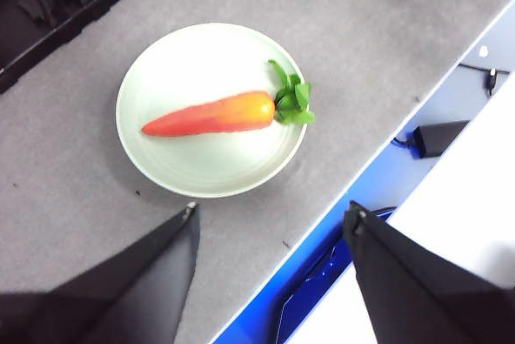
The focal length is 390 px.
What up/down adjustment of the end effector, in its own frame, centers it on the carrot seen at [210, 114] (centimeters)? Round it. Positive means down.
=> 5
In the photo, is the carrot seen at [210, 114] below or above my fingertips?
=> Above.
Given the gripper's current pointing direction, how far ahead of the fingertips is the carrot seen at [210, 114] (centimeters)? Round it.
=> 28
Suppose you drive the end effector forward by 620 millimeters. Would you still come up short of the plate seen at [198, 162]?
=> No.
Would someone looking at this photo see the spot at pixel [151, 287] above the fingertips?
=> No.
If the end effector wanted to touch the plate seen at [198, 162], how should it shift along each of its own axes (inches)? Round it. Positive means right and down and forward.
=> [-3, 4, 11]
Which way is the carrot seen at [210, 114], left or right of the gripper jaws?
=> left
